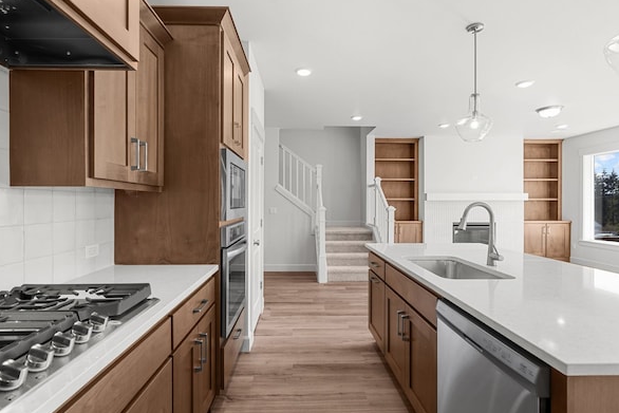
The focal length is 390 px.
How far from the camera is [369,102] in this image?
5.16 m

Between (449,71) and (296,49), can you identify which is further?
(449,71)

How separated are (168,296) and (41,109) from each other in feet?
2.82

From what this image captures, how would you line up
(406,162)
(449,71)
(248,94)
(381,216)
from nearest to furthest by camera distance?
(248,94) → (449,71) → (381,216) → (406,162)

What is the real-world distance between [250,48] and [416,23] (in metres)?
1.35

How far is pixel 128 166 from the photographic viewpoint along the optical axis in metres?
1.72

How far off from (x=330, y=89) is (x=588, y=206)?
606 cm

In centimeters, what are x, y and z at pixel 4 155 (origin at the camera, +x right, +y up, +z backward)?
(-115, 19, -143)

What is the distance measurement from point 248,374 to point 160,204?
141 centimetres

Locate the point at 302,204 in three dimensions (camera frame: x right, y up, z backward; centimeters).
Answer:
(-13, 4, -683)

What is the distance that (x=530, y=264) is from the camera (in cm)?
227

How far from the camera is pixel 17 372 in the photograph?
0.72 meters

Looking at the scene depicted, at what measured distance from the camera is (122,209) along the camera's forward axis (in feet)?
7.27

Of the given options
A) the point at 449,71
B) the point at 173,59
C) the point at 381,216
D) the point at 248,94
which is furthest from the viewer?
the point at 381,216

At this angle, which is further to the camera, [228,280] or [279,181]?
[279,181]

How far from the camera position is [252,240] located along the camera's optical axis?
3.60 meters

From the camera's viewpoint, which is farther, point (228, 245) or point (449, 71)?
point (449, 71)

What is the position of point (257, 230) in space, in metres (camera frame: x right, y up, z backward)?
(-0.53, -0.25, -3.94)

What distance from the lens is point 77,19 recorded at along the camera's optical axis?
985 millimetres

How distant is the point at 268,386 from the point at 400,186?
20.5 feet

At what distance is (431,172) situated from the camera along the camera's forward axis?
303 inches

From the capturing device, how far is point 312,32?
2.98 meters

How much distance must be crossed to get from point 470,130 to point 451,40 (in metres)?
0.74
